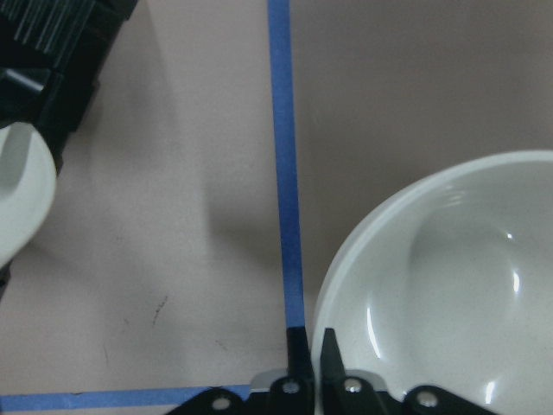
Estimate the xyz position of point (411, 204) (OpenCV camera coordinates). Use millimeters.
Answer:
(55, -1, 175)

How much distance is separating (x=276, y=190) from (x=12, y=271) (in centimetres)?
14.8

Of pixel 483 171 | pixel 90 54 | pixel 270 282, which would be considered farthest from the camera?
pixel 270 282

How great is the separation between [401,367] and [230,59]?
0.165m

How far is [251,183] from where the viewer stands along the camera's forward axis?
0.206m

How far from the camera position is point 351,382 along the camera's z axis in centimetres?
11.3

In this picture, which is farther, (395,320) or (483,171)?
(395,320)

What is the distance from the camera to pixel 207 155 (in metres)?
0.202

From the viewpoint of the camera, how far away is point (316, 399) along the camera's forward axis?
4.87 inches

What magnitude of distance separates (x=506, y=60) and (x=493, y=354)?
0.141 metres

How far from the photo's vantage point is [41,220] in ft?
0.514

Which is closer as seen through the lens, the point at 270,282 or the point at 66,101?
the point at 66,101

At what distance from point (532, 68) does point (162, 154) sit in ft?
0.609

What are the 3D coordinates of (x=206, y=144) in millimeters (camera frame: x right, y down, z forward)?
(-39, -31, 201)

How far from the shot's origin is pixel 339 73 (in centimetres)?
19.3

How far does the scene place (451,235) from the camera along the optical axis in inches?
7.37

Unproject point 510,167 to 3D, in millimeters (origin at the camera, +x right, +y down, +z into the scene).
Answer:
(89, -15, 159)

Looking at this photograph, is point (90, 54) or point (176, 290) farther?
point (176, 290)

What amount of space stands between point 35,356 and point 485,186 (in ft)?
0.820

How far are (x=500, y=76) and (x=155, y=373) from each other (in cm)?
24.2

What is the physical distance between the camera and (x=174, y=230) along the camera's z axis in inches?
8.35

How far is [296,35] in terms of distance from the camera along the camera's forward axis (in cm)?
18.9

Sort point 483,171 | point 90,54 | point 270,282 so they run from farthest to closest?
point 270,282 > point 90,54 > point 483,171
